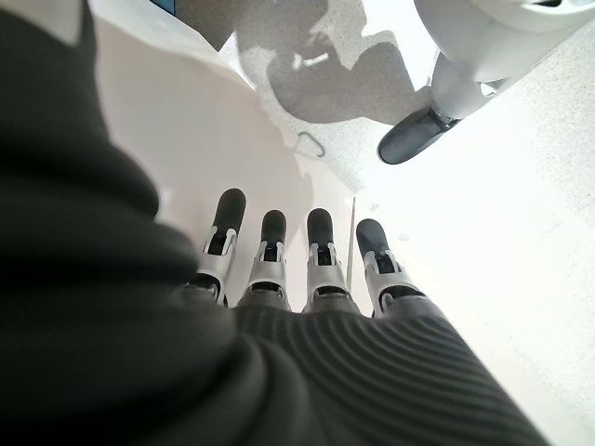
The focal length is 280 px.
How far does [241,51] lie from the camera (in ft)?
1.807

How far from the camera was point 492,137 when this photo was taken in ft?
1.557

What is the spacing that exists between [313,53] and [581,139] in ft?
1.534

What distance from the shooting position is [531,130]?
1.493 ft

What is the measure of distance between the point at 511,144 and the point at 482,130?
52 mm

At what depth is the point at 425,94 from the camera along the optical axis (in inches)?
18.87

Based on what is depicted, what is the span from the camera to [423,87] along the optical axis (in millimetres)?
477

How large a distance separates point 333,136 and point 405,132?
0.430ft

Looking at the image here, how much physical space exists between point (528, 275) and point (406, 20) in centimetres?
50.5

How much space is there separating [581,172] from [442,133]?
237mm

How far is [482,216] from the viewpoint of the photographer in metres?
0.511

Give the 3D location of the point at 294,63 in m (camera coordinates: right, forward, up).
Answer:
(0.038, 0.528, 0.307)

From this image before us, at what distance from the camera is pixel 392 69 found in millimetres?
483

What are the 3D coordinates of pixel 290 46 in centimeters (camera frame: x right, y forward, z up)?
(3.0, 52.0, 33.4)

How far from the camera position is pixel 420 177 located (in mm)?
525

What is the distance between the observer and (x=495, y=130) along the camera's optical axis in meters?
0.471

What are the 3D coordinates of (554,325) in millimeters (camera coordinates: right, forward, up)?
(534, 518, -193)

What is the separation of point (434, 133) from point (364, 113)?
126 mm
